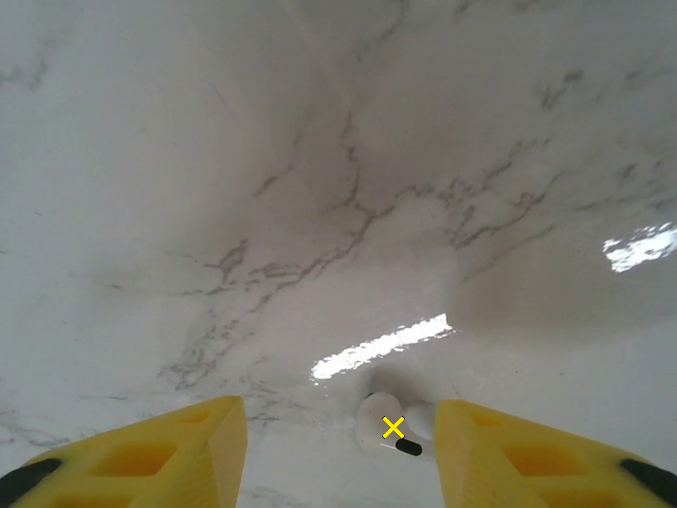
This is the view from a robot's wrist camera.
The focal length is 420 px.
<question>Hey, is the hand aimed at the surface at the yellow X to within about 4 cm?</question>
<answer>yes</answer>
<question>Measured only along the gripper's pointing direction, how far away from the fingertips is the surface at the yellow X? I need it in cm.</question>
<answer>about 1.4 cm</answer>
